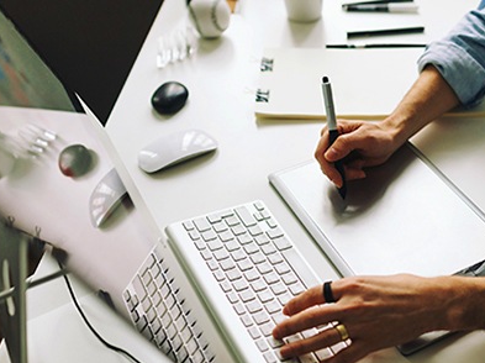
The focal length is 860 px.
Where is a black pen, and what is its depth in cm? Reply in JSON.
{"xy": [333, 131], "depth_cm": 103.0}
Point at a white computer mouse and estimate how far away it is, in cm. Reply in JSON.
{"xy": [175, 150], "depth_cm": 107.0}
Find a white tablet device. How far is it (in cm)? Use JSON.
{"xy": [397, 222], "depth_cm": 97.8}
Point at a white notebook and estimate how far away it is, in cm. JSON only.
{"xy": [368, 85], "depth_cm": 118.2}
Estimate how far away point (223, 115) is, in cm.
115.1
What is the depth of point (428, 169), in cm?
105.0
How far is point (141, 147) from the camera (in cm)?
109.0
